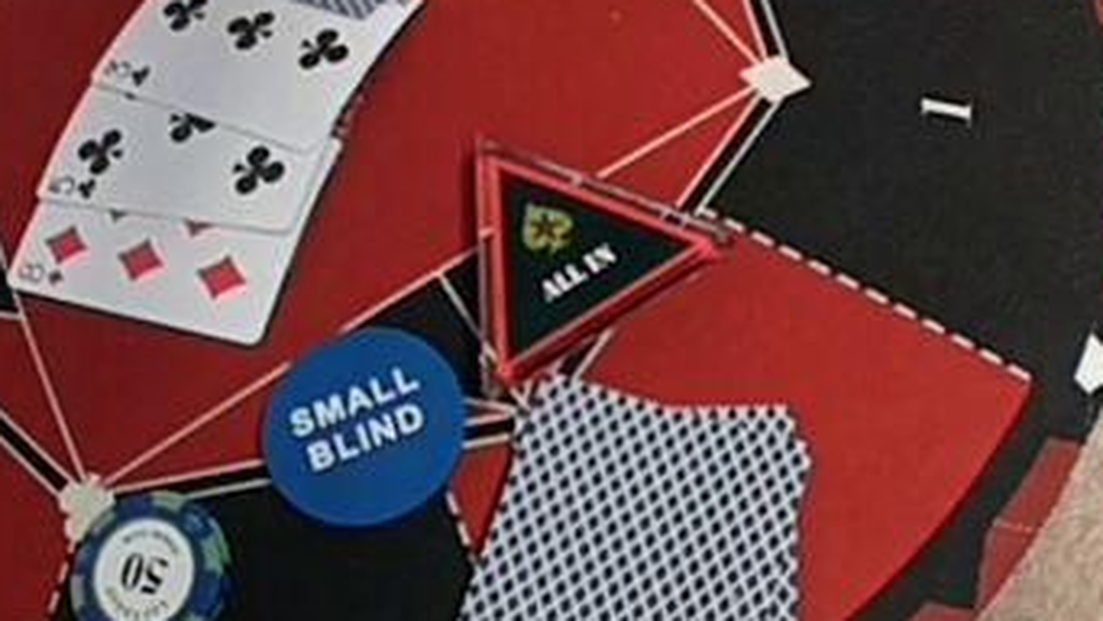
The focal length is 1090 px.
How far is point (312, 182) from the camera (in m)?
0.275
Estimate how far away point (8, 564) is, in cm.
26.2
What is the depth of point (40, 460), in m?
0.269
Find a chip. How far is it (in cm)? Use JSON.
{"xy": [150, 567], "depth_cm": 24.6}
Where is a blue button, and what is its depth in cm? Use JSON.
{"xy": [367, 415], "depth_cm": 25.0}
